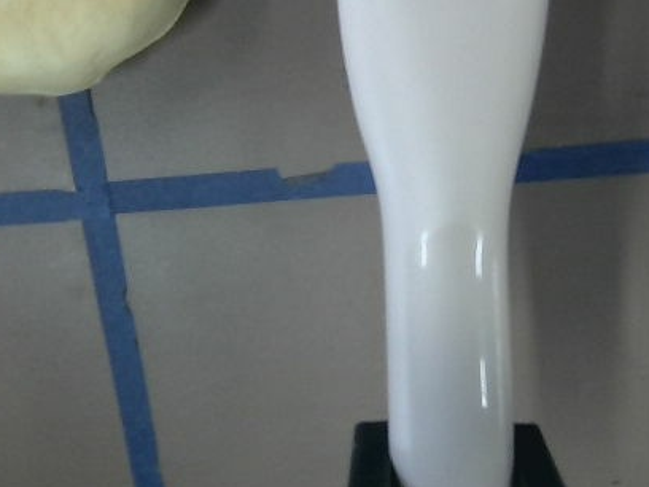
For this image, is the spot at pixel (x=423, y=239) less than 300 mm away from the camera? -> Yes
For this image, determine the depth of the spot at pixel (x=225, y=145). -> 215 mm
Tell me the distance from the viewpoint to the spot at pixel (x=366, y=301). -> 227 mm
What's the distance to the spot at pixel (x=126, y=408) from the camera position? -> 246 mm
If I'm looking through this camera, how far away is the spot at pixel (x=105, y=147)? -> 219 mm
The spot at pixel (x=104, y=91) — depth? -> 214 mm
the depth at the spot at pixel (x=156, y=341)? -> 237 mm
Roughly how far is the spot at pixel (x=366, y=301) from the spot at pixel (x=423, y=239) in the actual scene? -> 96 mm
